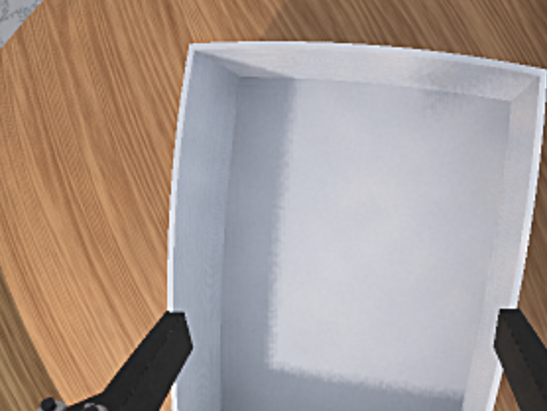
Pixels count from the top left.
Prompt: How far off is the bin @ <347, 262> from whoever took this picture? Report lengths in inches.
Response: Approx. 8.9 inches

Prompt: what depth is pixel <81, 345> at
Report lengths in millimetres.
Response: Approx. 300 millimetres

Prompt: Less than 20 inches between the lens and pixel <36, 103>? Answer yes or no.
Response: Yes

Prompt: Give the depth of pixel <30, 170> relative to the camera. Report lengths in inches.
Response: Approx. 12.1 inches

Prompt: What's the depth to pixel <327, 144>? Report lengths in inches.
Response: Approx. 8.9 inches

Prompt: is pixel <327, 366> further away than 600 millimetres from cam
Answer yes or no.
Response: No

